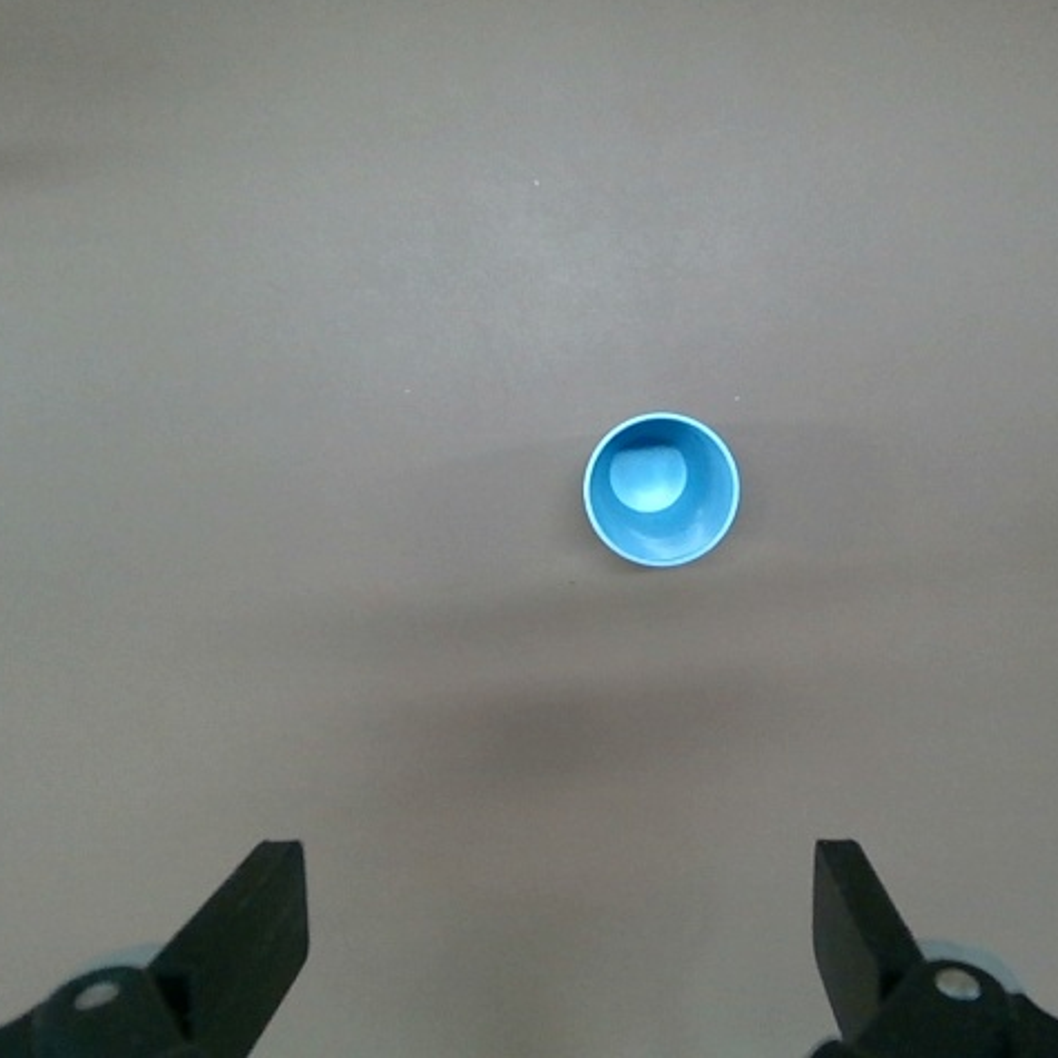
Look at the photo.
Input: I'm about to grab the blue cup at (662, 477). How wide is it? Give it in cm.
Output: 9.0
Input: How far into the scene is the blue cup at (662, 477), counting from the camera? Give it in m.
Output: 0.527
